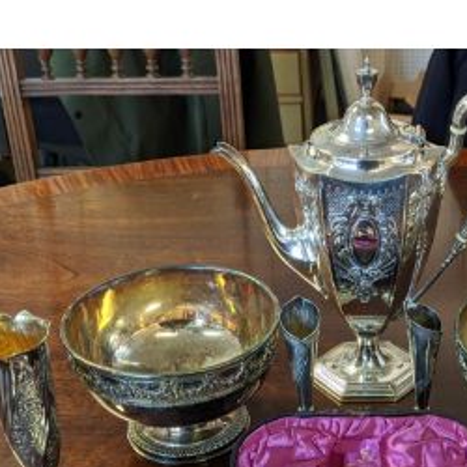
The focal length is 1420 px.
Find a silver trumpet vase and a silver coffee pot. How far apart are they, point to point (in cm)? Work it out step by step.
Silver trumpet vase: at (25, 411), depth: about 90.2 cm
Silver coffee pot: at (370, 228), depth: about 99.3 cm
Offset in the image plane: about 25.1 cm
Depth offset = 99.3 - 90.2 = 9.1 cm
Distance = sqrt(offset in the image plane^2 + depth offset^2) = sqrt(25.1^2 + 9.1^2) = 26.7 cm
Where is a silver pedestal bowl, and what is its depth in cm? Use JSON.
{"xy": [174, 355], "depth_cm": 105.7}
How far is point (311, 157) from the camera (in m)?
0.99
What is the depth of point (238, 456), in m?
0.97
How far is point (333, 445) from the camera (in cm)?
98.5
